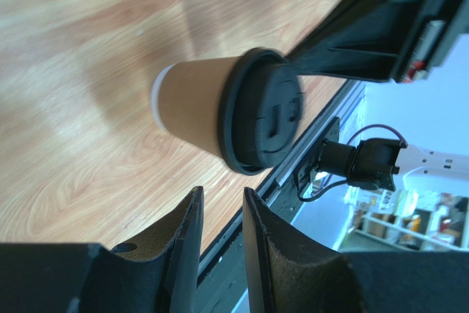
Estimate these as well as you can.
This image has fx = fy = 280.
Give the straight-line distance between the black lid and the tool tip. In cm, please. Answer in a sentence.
The Euclidean distance from the gripper fingertips to the black lid is 6.0 cm.
